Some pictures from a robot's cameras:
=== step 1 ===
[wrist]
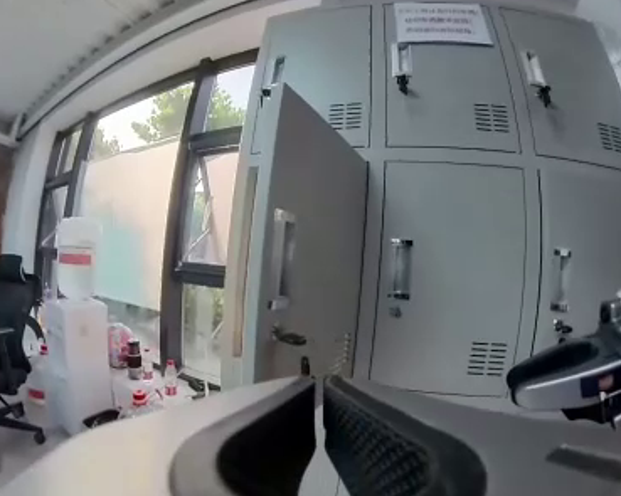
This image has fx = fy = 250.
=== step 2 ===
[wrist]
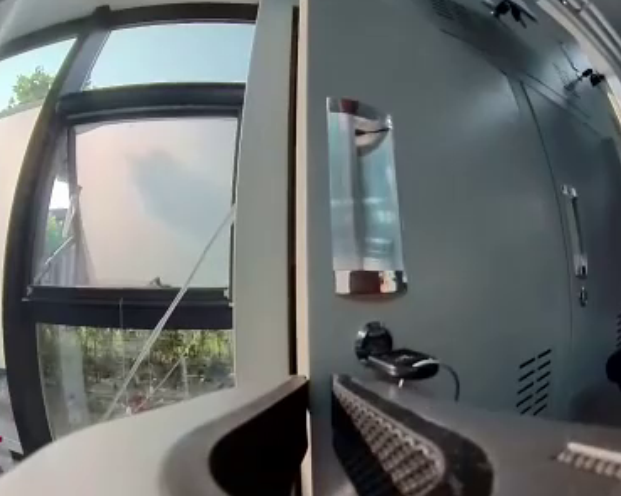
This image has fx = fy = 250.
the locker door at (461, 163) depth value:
6.5 inches
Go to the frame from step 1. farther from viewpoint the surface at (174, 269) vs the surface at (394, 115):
the surface at (174, 269)
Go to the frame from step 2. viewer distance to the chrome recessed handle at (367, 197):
5.5 inches
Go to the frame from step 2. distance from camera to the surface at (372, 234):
5.4 inches
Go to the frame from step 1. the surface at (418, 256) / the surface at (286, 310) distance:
10.5 inches
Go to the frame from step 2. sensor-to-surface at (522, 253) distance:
6.6 inches
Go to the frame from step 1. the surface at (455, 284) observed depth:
15.8 inches
